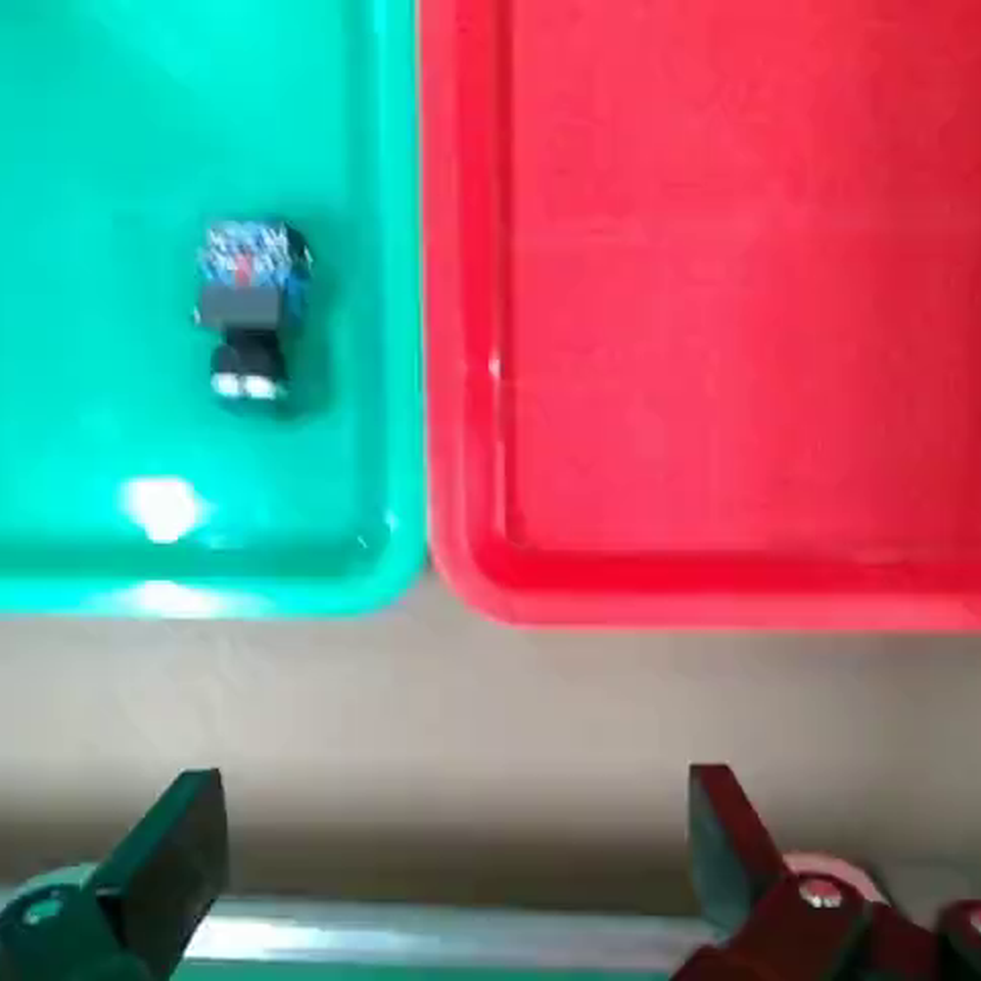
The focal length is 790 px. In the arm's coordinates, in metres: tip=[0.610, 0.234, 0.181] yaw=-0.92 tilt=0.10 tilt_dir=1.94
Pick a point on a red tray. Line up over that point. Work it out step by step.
Red tray: pixel (793, 336)
Where the gripper would land: (523, 603)
Offset right in the picture ≈ 0.104 m
Offset up in the picture ≈ 0.102 m
Picture right, in the arm's axes = (cos(yaw), sin(yaw)) = (cos(-0.92), sin(-0.92)) = (0.606, -0.796)
Picture up, in the arm's axes = (-sin(yaw), cos(yaw)) = (0.796, 0.606)
Move = offset right * picture right + offset up * picture up = 0.104 * (0.606, -0.796) + 0.102 * (0.796, 0.606) = (0.144, -0.021) m
New position = tip + move = (0.610, 0.234) + (0.144, -0.021) = (0.754, 0.213) m
Distance to move = sqrt(0.144^2 + (-0.021)^2) = 0.146 m
Lined up already (within 0.02 m)? 0.146 >= 0.02, so no
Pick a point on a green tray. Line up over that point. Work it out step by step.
Green tray: pixel (48, 152)
Where the gripper would land: (523, 603)
Offset right in the picture ≈ -0.200 m
Offset up in the picture ≈ 0.183 m
Picture right, in the arm's axes = (cos(yaw), sin(yaw)) = (cos(-0.92), sin(-0.92)) = (0.606, -0.796)
Picture up, in the arm's axes = (-sin(yaw), cos(yaw)) = (0.796, 0.606)
Move = offset right * picture right + offset up * picture up = -0.200 * (0.606, -0.796) + 0.183 * (0.796, 0.606) = (0.024, 0.270) m
New position = tip + move = (0.610, 0.234) + (0.024, 0.270) = (0.634, 0.504) m
Distance to move = sqrt(0.024^2 + 0.270^2) = 0.271 m
Lined up already (within 0.02 m)? 0.271 >= 0.02, so no
